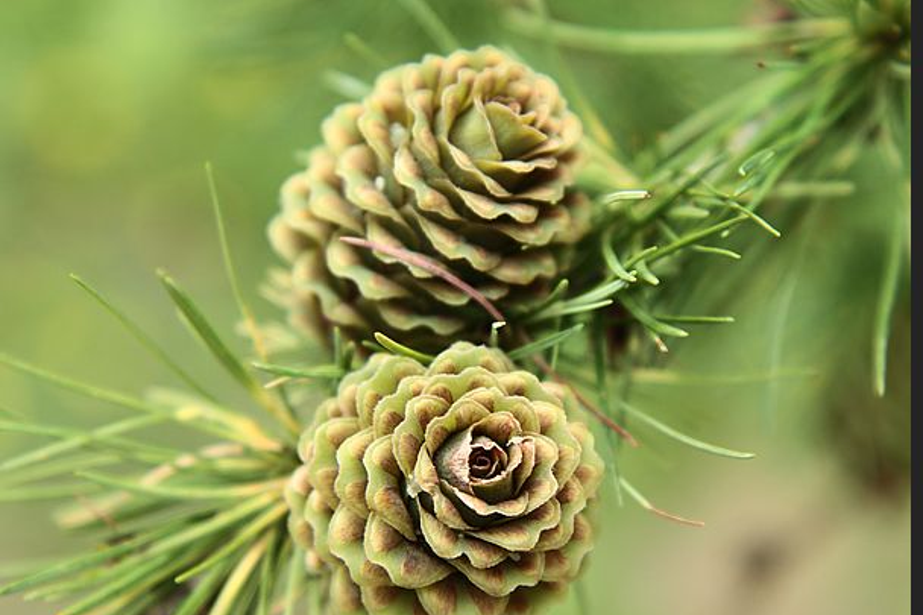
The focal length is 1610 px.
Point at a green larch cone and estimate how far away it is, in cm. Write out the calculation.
Location: (433, 202)
Endpoints: (290, 312), (563, 99)
Size in the image = sqrt((563 - 290)**2 + (312 - 99)**2) = 346 px
Actual size ~ 2.7 cm
Distance from the camera = focal length * actual size / size in the image = 1610 * 2.7 / 346 = 12.6 cm
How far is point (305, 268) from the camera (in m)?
0.128
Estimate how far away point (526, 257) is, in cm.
12.6
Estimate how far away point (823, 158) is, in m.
0.145
